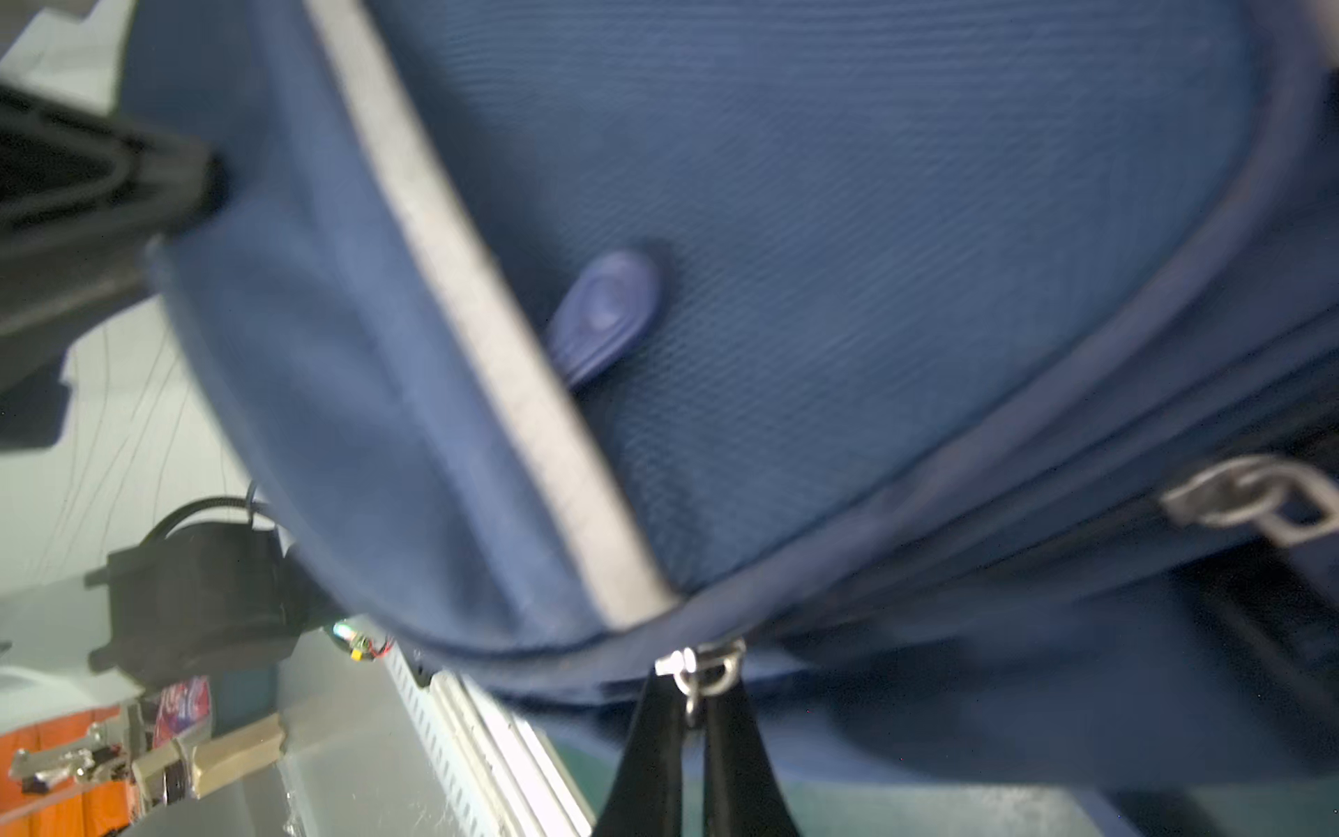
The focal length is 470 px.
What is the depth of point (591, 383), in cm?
7.0
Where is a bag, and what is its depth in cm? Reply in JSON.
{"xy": [978, 224], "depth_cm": 5.6}
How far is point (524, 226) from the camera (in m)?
0.075
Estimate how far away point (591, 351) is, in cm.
6.7
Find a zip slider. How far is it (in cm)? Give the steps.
Location: (699, 660)
Opposite edges: (680, 690), (745, 648)
Apparent span = √((745 − 680)² + (690 − 648)²) = 77 px
True span ≈ 1.3 cm
Distance = focal length × true span ÷ apparent span = 470 × 1.3 ÷ 77 = 7.9 cm
